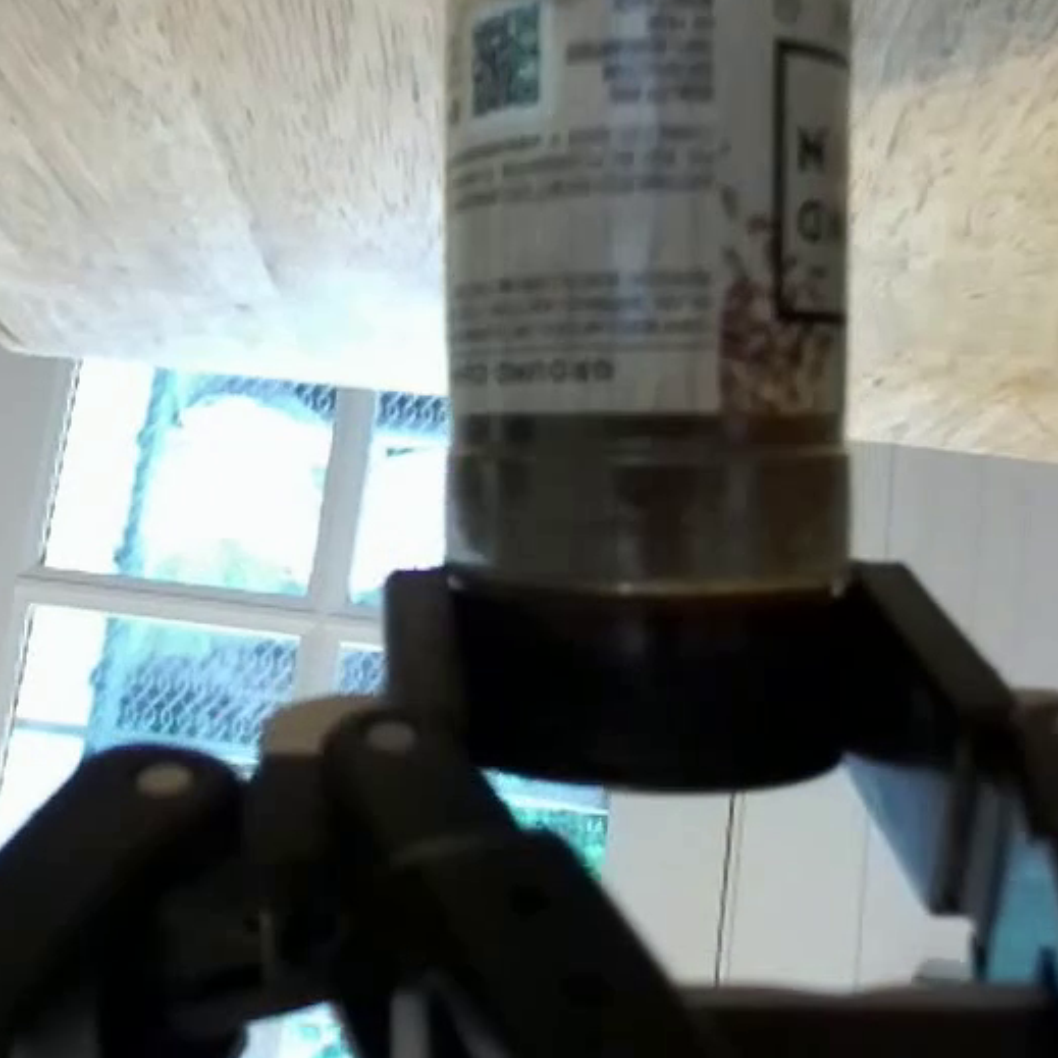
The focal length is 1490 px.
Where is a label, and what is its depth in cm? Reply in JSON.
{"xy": [630, 170], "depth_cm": 14.6}
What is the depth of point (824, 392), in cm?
15.3
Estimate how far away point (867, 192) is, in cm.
29.0
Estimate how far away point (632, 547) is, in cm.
14.7
